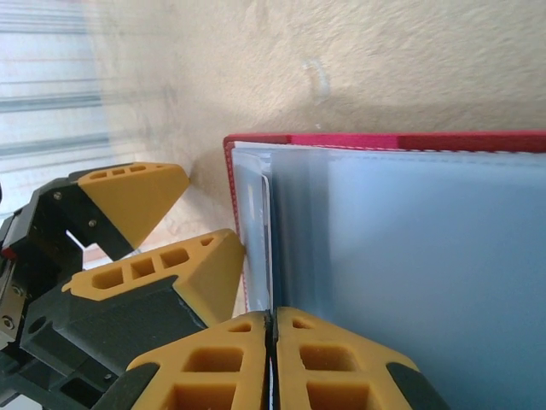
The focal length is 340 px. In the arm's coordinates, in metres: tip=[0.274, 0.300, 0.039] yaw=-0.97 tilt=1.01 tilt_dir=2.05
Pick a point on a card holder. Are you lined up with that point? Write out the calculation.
Card holder: at (384, 141)
Where the gripper would land if lowered vertically: (329, 299)
Offset right in the picture ≈ 0.011 m
Offset up in the picture ≈ 0.050 m
Picture right, in the arm's axes = (cos(yaw), sin(yaw)) = (cos(-0.97), sin(-0.97)) = (0.565, -0.825)
Picture up, in the arm's axes = (-sin(yaw), cos(yaw)) = (0.825, 0.565)
Move = offset right · picture right + offset up · picture up = 0.011 · (0.565, -0.825) + 0.050 · (0.825, 0.565) = (0.047, 0.019) m
New position = tip + move = (0.274, 0.300) + (0.047, 0.019) = (0.321, 0.319) m
Distance to move = √(0.047² + 0.019²) = 0.051 m
Lined up (within 0.02 m)? 0.051 ≥ 0.02, so no
